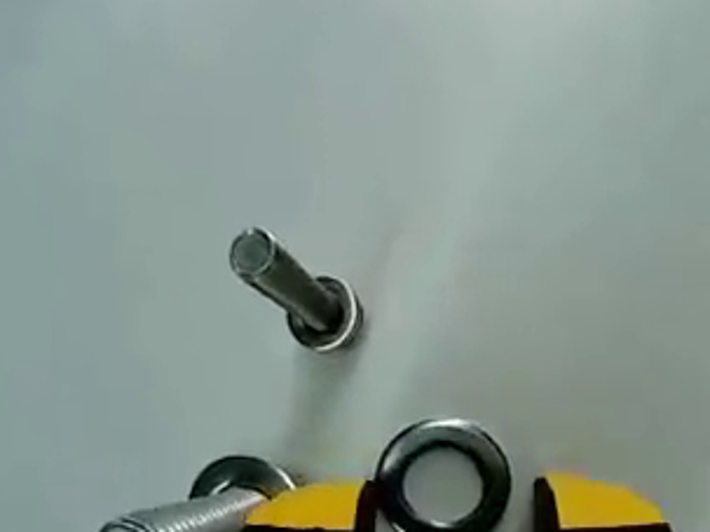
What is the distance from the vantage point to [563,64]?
0.156 metres

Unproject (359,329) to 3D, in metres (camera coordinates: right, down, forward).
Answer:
(0.001, 0.018, 0.142)

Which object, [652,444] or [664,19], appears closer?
[652,444]

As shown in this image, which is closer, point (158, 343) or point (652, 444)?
point (652, 444)

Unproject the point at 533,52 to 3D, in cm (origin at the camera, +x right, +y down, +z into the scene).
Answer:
(6.2, -7.8, 16.0)

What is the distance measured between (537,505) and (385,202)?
0.097 meters

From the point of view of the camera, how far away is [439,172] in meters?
0.152

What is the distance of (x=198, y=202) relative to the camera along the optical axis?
0.549 ft

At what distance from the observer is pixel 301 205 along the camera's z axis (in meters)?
0.158

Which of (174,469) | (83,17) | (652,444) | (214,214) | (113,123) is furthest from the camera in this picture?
(83,17)

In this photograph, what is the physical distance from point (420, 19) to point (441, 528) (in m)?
0.174

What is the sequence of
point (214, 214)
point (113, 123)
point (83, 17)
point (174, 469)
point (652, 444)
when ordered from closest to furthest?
1. point (652, 444)
2. point (174, 469)
3. point (214, 214)
4. point (113, 123)
5. point (83, 17)

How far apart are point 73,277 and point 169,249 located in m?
0.047

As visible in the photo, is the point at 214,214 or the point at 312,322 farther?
the point at 214,214

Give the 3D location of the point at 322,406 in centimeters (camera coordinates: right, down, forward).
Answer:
(-1.0, 4.0, 13.7)

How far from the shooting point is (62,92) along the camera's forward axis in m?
0.210

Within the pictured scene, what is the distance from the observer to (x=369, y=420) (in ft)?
0.438

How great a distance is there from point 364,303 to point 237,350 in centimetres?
4.2

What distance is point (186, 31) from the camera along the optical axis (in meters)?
0.200

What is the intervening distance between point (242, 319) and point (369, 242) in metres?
0.046

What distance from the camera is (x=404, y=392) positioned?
0.134 metres

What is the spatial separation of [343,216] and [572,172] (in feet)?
0.241

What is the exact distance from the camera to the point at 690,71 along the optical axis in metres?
0.146
